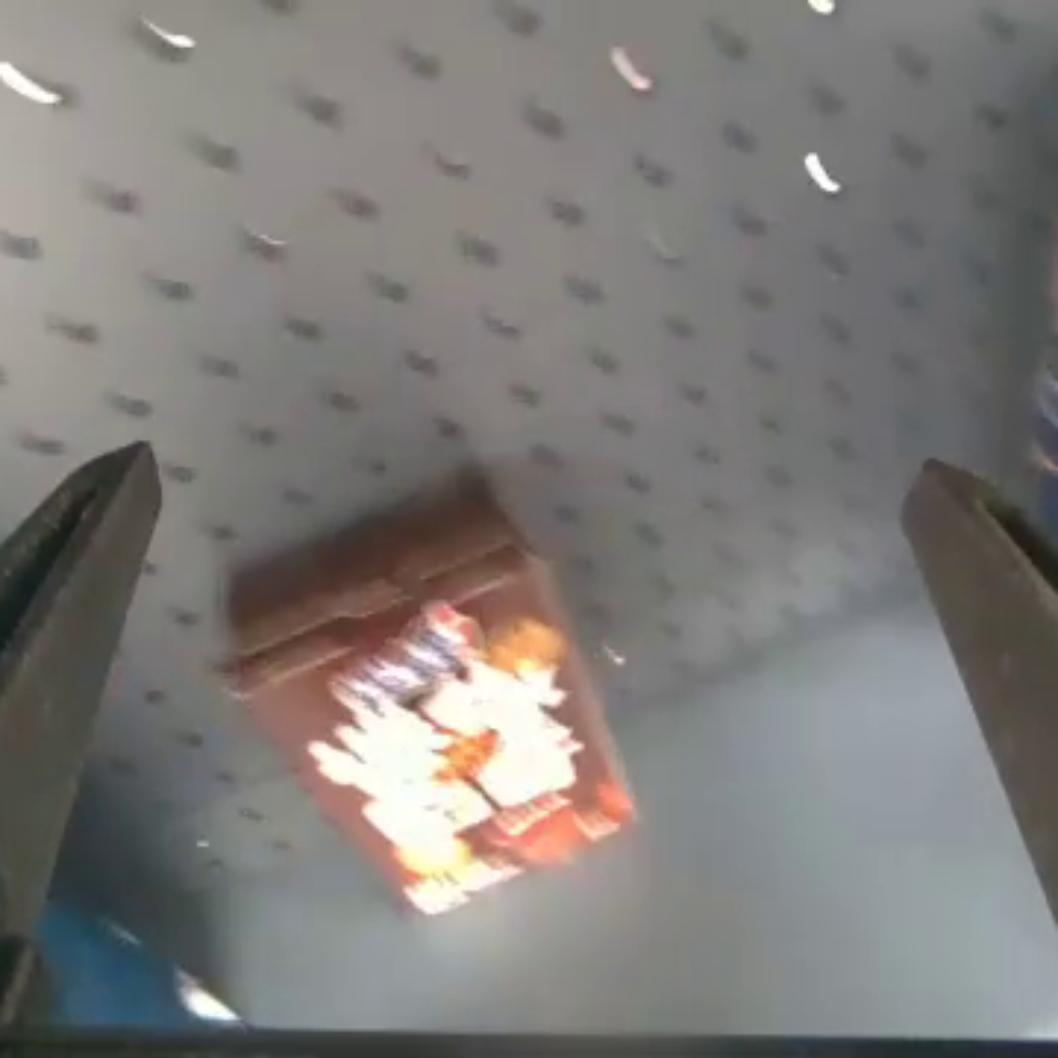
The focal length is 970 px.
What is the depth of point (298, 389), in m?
0.258
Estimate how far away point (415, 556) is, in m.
0.272
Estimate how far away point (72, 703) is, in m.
0.101
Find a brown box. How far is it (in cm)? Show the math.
Position in the image: (412, 680)
Opposite edges: (298, 764), (575, 642)
Span in pixels = √((575 - 298)² + (764 - 642)²) = 303 px
Actual span ≈ 8.8 cm
Distance from the camera = focal length · actual span / span in pixels = 970 · 8.8 / 303 = 28.2 cm
